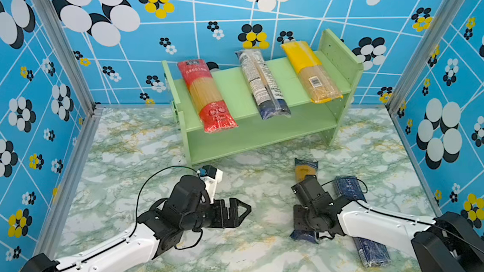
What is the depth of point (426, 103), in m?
1.064
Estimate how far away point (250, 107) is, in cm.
84.4
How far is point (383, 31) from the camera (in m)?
1.013
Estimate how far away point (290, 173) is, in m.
1.033
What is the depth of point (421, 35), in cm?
102.3
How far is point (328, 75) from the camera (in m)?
0.882
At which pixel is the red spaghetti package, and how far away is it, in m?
(214, 115), 0.769 m
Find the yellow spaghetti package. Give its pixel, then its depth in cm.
(321, 89), 84.5 cm
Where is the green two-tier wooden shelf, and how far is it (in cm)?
(313, 124), 99.1 cm
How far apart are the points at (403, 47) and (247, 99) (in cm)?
60.4
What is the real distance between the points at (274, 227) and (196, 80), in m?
0.476
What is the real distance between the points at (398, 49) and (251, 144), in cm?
60.5
